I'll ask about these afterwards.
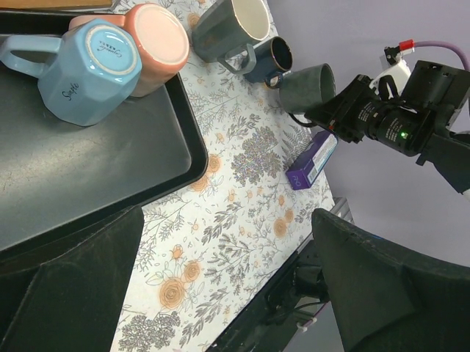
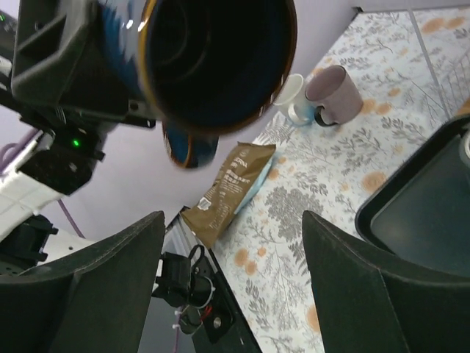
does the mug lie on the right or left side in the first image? right
